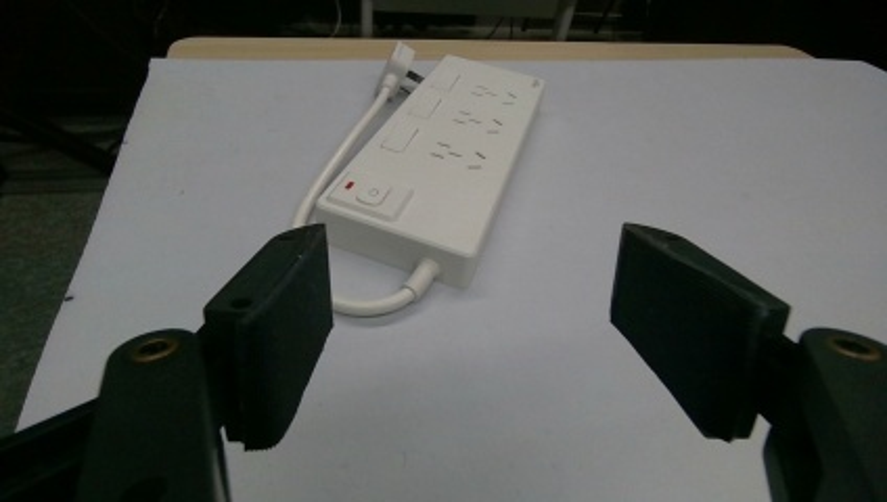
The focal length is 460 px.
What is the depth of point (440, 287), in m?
0.232
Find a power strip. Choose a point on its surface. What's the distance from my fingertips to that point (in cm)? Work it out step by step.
Where the fingertips would meet: pixel (484, 259), depth ≈ 11.2 cm
Power strip: pixel (440, 178), depth ≈ 25.5 cm
Forward = object depth − fingertip depth = 25.5 − 11.2 = 14.3 cm
Right of the fingertips ≈ -1.2 cm
Down from the fingertips ≈ -4.3 cm
Distance = √(forward² + right² + down²) = √(14.3² + (-1.2)² + (-4.3)²) = 15.0 cm
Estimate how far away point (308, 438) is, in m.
0.173
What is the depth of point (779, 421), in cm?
7.0
